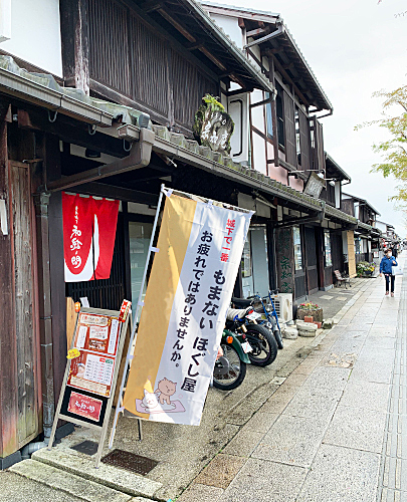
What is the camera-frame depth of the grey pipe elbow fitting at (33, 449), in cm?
431.2
